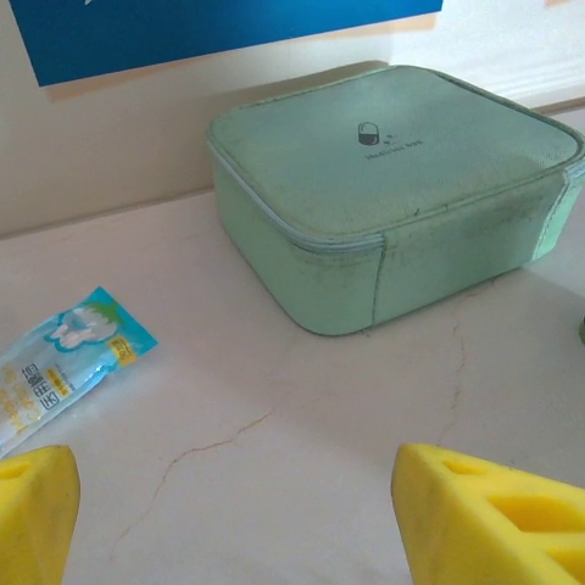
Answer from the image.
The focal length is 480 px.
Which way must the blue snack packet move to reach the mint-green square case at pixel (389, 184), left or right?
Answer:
right
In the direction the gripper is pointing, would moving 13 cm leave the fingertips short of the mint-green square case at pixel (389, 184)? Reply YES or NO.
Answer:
YES
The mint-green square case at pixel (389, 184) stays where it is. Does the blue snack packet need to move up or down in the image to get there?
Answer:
up
